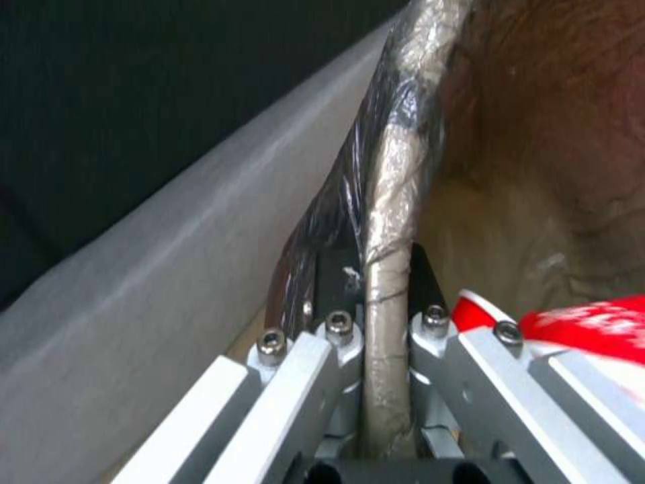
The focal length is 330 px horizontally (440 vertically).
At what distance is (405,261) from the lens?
0.316 feet

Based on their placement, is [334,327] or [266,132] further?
[266,132]

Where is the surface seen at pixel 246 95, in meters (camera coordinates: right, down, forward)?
(-0.072, -0.108, 0.317)

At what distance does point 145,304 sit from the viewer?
273mm

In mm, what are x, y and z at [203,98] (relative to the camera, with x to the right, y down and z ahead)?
(-101, -94, 280)

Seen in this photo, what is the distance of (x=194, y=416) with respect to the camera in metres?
0.070

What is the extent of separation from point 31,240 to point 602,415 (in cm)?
29.8

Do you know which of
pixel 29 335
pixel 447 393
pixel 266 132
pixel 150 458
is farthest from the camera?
pixel 266 132

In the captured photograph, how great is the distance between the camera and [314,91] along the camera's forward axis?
37.5 centimetres

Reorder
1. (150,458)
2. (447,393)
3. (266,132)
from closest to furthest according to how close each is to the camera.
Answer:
(150,458) < (447,393) < (266,132)

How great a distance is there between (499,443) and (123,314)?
27.3cm

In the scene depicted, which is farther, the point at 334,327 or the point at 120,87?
the point at 120,87

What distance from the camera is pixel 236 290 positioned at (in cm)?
37.4

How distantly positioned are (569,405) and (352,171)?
8.5 centimetres

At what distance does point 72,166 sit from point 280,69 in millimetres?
196

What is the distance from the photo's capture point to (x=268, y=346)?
9.2 centimetres

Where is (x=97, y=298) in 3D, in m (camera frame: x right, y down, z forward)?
(-0.166, 0.030, 0.241)

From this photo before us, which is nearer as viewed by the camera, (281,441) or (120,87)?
(281,441)

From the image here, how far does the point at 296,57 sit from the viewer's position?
0.347 metres

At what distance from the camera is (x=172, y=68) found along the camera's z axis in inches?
9.75

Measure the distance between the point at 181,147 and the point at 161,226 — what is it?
5.5 cm

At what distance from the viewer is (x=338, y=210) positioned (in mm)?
133

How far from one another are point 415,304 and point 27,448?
31.3 centimetres
